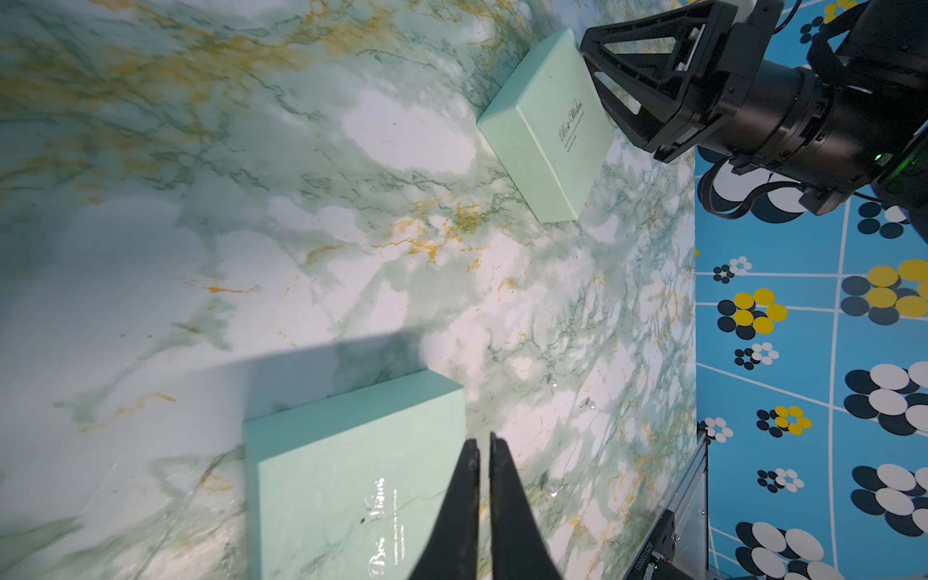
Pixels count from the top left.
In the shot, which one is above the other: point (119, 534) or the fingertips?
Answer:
In the shot, the fingertips are above point (119, 534).
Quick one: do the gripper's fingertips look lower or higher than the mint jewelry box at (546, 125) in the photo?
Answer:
In the photo, the gripper's fingertips appear lower than the mint jewelry box at (546, 125).
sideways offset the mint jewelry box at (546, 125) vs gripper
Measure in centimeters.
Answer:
About 4.8 cm to the right, I think.
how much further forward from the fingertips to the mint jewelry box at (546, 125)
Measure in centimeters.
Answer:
About 17.2 cm.
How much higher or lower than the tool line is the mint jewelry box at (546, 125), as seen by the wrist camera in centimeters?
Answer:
That's 7.4 cm up, gripper frame.
